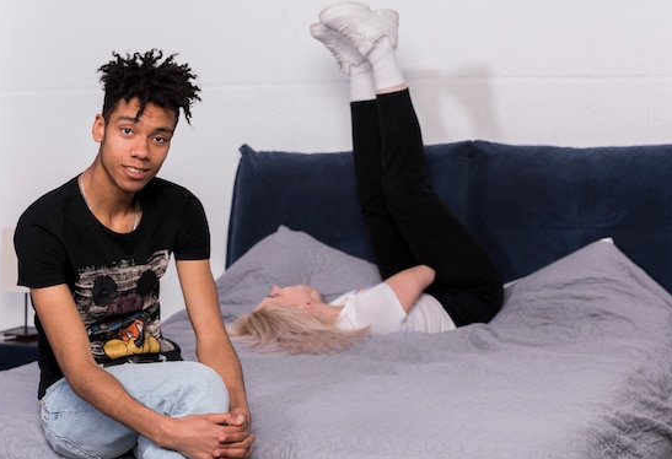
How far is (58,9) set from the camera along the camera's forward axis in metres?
4.15

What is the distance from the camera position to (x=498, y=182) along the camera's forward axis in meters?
3.36

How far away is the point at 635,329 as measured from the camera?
2.81m

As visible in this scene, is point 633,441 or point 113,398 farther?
point 633,441

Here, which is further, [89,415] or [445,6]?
[445,6]

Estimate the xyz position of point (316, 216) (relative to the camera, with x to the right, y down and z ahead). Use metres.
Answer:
(-0.06, -0.04, 3.53)

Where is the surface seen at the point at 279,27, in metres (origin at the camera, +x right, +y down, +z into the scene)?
(-0.20, -0.73, 3.89)

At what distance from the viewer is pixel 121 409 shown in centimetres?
181

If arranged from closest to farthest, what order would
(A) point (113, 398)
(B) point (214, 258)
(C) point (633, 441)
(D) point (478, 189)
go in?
1. (A) point (113, 398)
2. (C) point (633, 441)
3. (D) point (478, 189)
4. (B) point (214, 258)

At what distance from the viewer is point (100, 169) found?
6.65 ft

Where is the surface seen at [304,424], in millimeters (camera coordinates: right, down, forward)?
(-60, 367, 2028)

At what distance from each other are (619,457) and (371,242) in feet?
4.75

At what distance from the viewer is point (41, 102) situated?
4184 mm

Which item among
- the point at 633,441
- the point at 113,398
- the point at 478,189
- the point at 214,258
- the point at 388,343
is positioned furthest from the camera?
the point at 214,258

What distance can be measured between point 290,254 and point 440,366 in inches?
37.3

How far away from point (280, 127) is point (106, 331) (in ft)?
6.36

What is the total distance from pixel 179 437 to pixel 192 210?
0.57 meters

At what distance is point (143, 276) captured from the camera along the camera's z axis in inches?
81.8

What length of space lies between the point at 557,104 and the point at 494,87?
22 centimetres

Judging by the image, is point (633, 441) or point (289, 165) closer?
point (633, 441)

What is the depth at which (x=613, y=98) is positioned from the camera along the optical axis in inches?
138

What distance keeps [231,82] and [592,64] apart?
1.30 meters

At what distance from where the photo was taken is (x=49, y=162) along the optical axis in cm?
418
